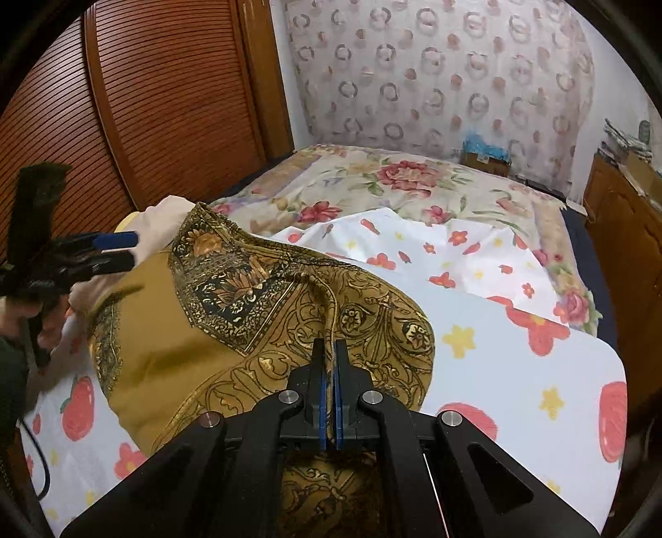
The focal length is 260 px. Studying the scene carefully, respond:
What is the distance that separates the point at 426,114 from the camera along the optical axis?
1.384 meters

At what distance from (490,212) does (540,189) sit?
99.9 cm

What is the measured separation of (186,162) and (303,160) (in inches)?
24.75

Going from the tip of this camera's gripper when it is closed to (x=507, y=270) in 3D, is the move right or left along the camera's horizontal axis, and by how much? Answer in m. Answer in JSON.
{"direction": "right", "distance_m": 0.421}

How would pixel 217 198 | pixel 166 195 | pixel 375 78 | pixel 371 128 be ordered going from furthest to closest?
1. pixel 371 128
2. pixel 375 78
3. pixel 217 198
4. pixel 166 195

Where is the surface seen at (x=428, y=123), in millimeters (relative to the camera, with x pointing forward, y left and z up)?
(1424, -658, 1081)

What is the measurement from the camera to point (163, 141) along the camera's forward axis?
0.708 metres

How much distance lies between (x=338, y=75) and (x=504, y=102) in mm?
1175

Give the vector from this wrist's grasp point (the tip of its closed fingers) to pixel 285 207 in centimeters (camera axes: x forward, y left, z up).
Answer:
(80.2, 17.7, 31.5)

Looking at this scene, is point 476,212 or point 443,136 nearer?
point 476,212

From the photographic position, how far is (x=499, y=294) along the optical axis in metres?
0.473

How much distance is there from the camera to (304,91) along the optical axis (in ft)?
5.291

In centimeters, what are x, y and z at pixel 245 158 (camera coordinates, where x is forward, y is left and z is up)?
(113.0, 43.1, 61.5)

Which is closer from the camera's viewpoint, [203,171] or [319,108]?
[203,171]

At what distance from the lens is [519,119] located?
1058 millimetres

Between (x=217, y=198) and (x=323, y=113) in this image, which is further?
(x=323, y=113)

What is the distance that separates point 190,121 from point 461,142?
5.291 ft

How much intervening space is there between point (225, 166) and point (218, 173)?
0.182ft

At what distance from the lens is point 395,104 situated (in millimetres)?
1429

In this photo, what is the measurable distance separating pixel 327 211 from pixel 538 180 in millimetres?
1546

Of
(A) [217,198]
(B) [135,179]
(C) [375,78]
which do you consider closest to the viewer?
(B) [135,179]

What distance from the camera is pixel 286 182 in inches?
42.68

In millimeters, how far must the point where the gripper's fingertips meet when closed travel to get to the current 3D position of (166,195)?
1020

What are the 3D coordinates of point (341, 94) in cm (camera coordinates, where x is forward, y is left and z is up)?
(152.7, -7.1, 138.5)

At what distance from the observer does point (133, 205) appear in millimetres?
699

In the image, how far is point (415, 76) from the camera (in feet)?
4.000
